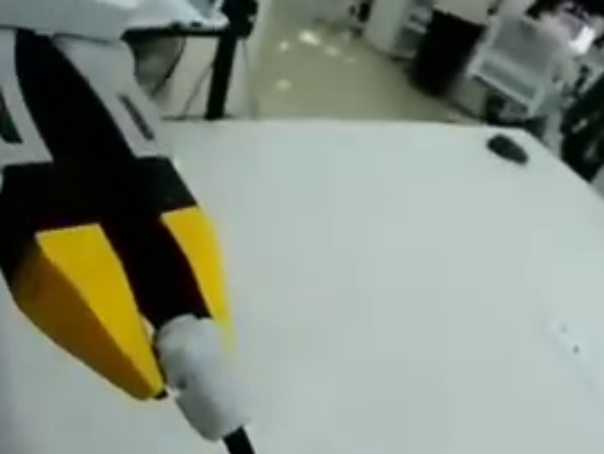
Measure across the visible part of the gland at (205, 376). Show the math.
Real span ~ 1.7 cm
Opposite edges: (167, 389), (227, 370)
Span in the image = sqrt((227 - 167)**2 + (389 - 370)**2) = 63 px
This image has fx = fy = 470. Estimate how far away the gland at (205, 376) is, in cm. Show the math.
Depth = focal length * real span / span in the image = 470 * 1.7 / 63 = 12.7 cm
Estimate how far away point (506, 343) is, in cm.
44.9
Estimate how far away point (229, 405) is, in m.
0.12
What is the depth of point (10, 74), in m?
0.13
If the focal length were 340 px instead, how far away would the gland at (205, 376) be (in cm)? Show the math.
Depth = focal length * real span / span in the image = 340 * 1.7 / 63 = 9.2 cm
